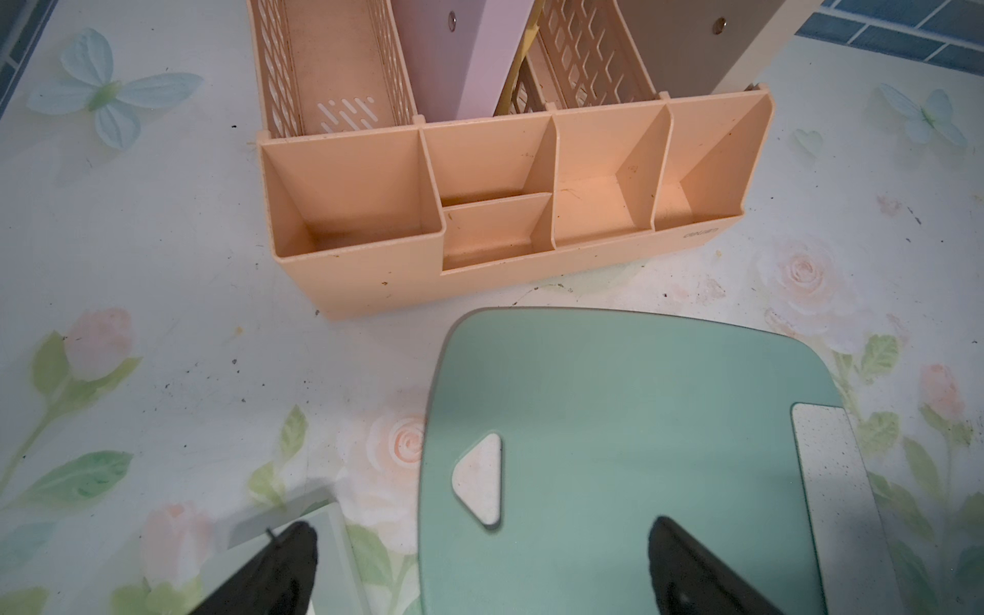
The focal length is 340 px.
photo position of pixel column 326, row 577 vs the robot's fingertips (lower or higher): lower
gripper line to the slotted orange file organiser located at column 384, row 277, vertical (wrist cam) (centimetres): 2 up
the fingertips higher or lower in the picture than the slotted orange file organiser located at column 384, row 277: lower
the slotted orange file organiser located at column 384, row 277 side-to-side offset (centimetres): 6 to the left
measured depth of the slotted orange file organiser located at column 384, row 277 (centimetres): 20
